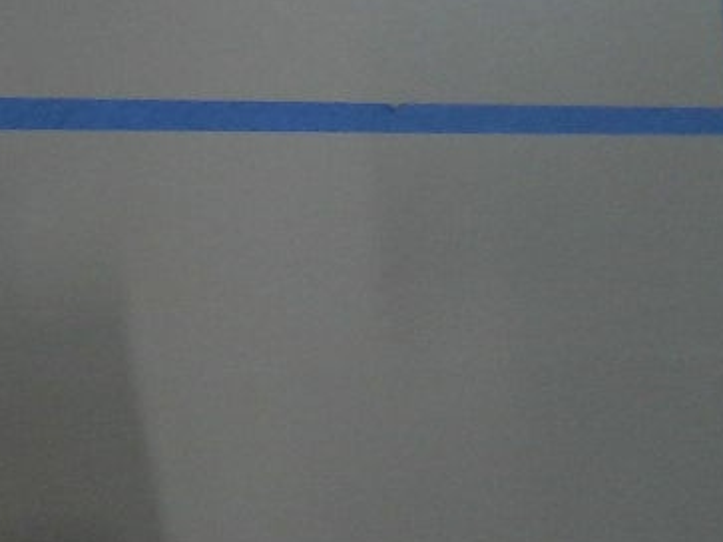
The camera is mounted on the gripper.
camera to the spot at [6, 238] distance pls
10.6 in.
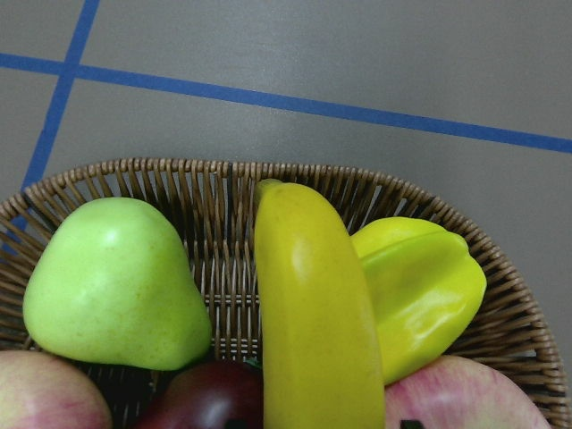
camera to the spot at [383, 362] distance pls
6.3 in.
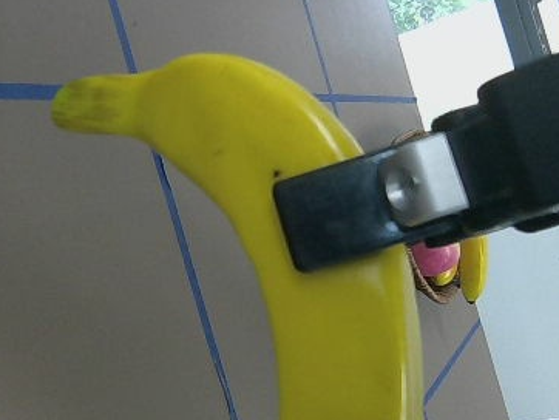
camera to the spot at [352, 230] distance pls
6.3 in.
